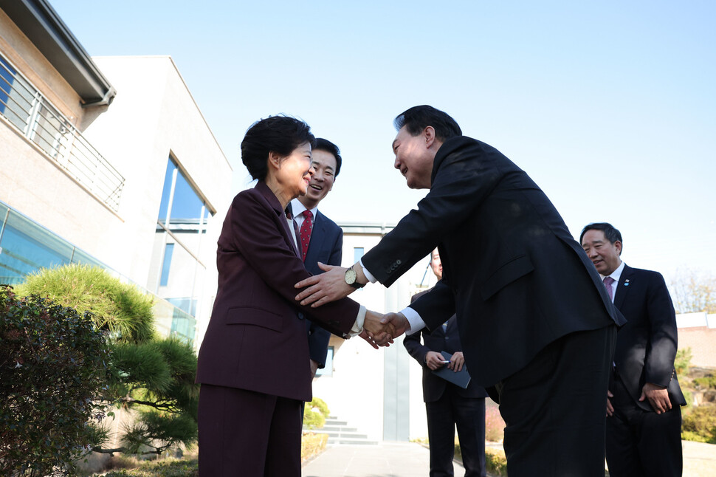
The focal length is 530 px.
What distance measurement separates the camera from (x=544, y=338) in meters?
1.54

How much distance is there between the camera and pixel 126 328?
177 inches

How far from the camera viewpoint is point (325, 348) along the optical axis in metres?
2.86

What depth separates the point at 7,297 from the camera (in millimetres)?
2762

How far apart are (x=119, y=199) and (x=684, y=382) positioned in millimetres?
16627

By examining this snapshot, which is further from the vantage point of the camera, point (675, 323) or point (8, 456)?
point (675, 323)

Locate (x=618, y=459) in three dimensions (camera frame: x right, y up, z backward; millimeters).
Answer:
(1607, -1366, -3266)

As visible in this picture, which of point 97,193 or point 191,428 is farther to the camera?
point 97,193

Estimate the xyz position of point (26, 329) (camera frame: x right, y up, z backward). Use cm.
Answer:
(-166, -46, -265)

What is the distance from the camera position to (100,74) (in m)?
9.28

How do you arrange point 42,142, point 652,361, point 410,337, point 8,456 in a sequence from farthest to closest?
point 42,142 → point 410,337 → point 652,361 → point 8,456

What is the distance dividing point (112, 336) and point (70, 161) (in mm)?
4709

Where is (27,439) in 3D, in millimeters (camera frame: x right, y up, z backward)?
(-1656, -1008, -2650)

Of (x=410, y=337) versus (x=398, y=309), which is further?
(x=398, y=309)

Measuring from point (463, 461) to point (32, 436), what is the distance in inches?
100

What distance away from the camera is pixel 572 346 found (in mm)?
1537

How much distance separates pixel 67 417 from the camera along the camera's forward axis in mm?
2779

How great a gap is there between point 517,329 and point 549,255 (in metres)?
0.26

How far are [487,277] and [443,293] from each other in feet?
3.13

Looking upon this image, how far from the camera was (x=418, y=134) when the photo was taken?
90.7 inches

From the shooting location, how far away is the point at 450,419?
11.5ft

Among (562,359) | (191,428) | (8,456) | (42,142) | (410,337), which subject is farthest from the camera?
(42,142)

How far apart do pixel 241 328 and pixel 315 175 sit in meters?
1.69
